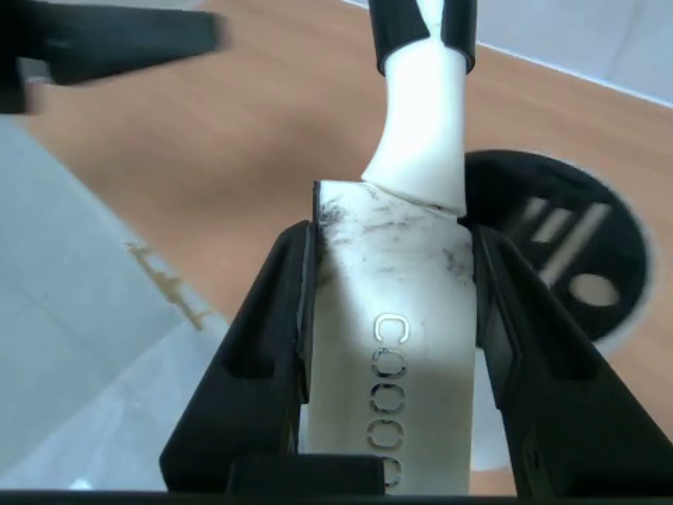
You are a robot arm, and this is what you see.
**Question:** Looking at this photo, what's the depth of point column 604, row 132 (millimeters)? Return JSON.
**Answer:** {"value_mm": 610}

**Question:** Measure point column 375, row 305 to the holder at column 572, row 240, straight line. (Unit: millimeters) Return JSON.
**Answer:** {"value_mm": 178}

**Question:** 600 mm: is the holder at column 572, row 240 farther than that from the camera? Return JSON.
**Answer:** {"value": false}

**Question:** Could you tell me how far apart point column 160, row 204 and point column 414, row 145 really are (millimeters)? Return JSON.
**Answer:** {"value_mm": 566}

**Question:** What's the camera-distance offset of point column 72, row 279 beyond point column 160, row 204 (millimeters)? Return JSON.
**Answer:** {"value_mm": 422}

